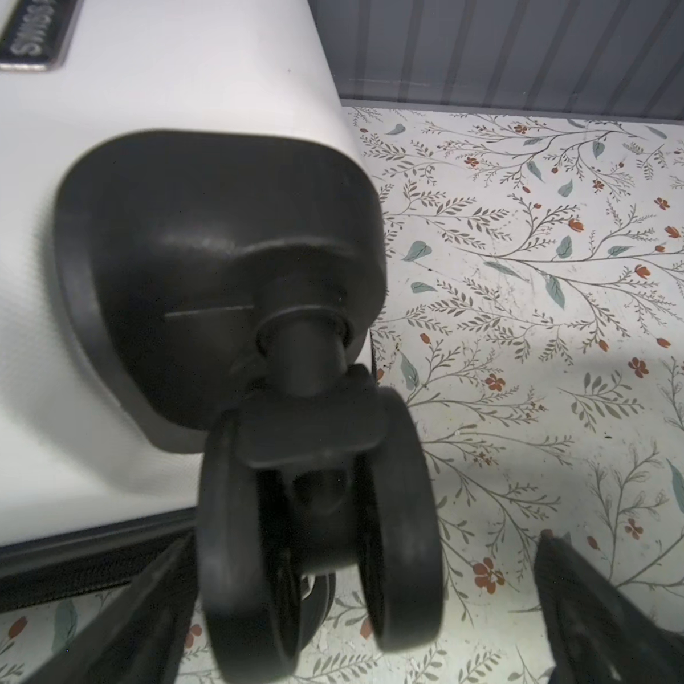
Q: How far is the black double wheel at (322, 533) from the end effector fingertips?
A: 20 millimeters from the fingertips.
